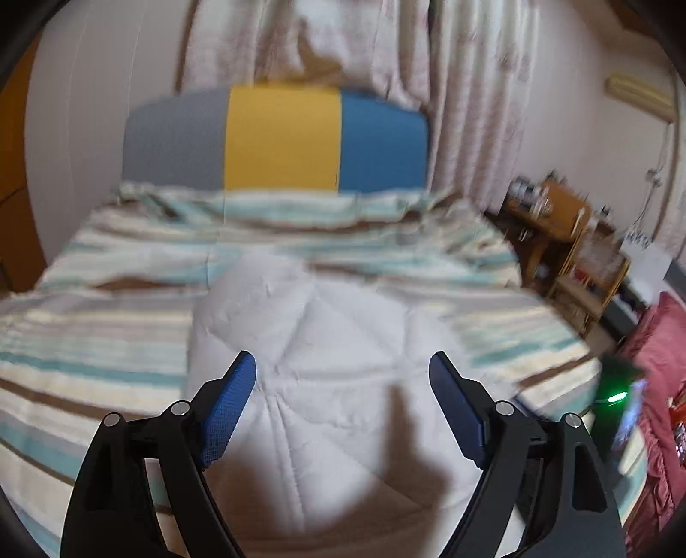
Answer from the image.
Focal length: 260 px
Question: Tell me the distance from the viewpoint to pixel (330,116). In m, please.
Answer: Its depth is about 0.762 m.

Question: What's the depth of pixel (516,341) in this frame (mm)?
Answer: 325 mm from the camera.

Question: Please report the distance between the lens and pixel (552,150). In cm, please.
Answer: Approximately 134.8 cm.

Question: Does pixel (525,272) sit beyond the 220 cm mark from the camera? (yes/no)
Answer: No

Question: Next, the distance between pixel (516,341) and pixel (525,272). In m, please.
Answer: It's about 1.194 m.

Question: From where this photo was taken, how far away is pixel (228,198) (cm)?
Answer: Somewhere near 71.5 cm.

